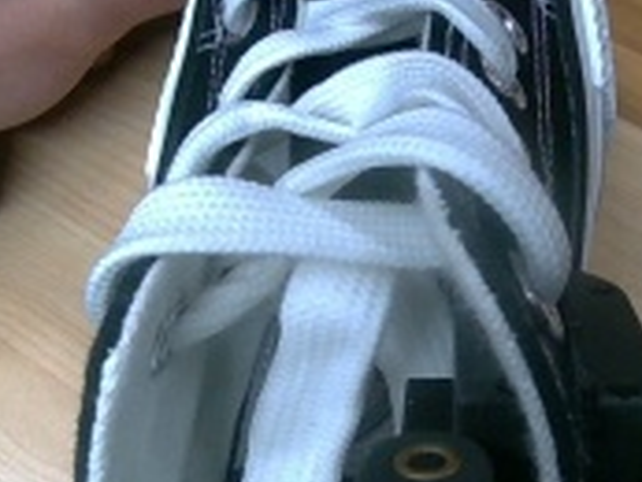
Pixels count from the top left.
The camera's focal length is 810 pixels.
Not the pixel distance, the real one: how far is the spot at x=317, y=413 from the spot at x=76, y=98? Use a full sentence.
The spot at x=76, y=98 lies at a distance from the spot at x=317, y=413 of about 24.9 cm.
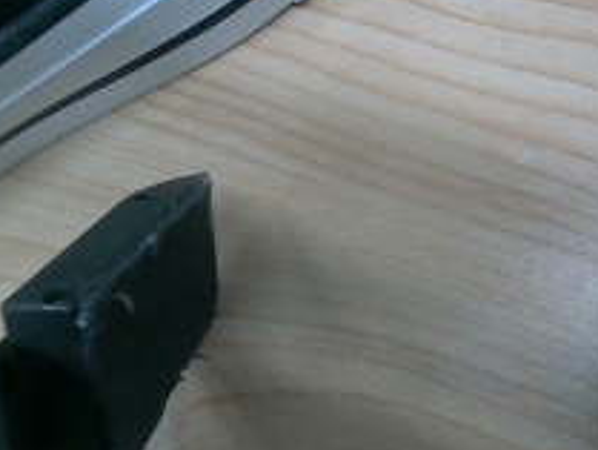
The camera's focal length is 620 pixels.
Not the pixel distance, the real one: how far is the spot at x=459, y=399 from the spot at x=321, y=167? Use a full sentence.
The spot at x=321, y=167 lies at a distance from the spot at x=459, y=399 of about 4.8 cm.
